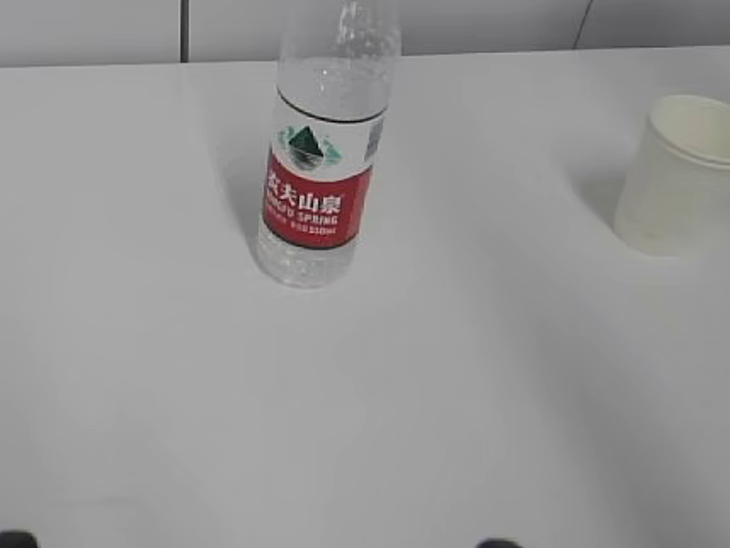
<question>For a person standing where the camera is and facing the same way, which hand, left or right, is nearer to the paper cup?</question>
<answer>right</answer>
<question>Filling the blank in 'the paper cup is to the ___ of the bottle at [341, 41]', which word makes it false, left or right?</question>
<answer>left</answer>
